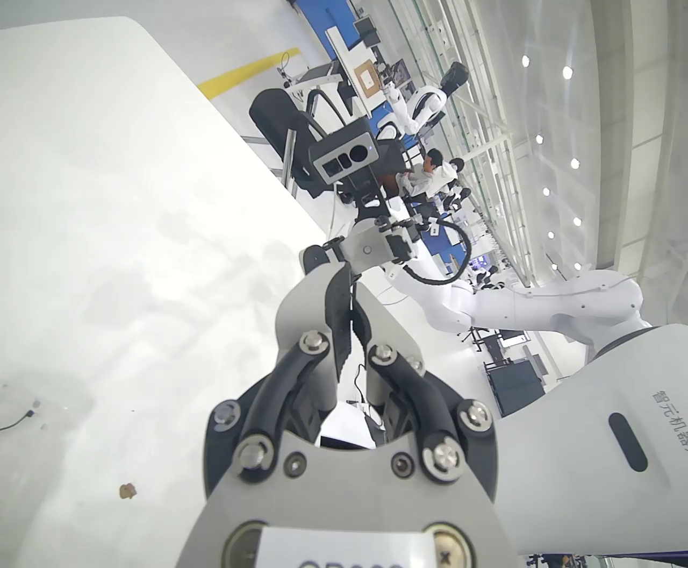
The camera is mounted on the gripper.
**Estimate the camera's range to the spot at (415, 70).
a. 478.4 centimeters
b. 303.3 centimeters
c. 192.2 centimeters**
a.

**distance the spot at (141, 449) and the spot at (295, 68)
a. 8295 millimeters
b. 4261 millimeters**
b.

